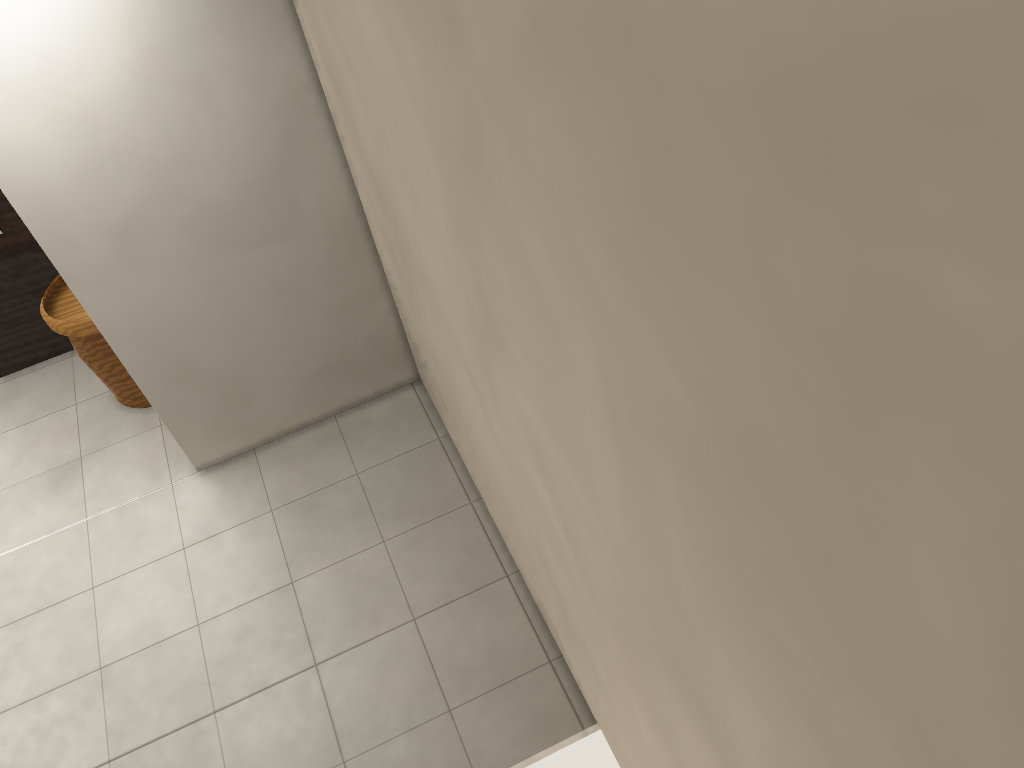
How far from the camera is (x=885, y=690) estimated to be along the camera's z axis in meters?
0.597

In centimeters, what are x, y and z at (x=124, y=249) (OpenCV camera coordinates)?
(-114.2, -39.6, 256.6)

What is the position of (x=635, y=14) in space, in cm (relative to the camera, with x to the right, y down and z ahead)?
(7.7, -23.1, 54.4)

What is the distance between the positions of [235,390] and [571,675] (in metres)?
1.515

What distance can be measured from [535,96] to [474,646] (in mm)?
2102

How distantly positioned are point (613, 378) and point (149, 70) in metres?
1.907

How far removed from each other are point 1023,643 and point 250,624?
2.660 metres

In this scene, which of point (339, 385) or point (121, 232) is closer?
point (121, 232)

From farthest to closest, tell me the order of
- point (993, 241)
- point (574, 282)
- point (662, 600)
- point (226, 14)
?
point (226, 14)
point (662, 600)
point (574, 282)
point (993, 241)

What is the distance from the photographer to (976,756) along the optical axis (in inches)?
20.31

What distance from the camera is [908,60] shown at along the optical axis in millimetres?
346

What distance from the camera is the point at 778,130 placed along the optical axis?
449mm

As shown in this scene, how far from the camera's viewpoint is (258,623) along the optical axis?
109.05 inches

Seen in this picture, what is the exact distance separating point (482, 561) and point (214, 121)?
154.0 centimetres

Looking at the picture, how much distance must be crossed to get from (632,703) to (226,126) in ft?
6.114

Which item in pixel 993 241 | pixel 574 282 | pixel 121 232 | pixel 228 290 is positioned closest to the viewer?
pixel 993 241

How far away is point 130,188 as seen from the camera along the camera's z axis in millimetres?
2457

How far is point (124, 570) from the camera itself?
299.0 cm

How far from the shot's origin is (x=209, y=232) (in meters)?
2.639

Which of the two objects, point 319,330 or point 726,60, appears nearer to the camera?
point 726,60

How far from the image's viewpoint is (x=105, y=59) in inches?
87.32

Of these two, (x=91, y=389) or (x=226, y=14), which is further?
(x=91, y=389)

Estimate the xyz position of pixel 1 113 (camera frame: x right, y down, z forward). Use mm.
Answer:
(-1291, -684, 2203)
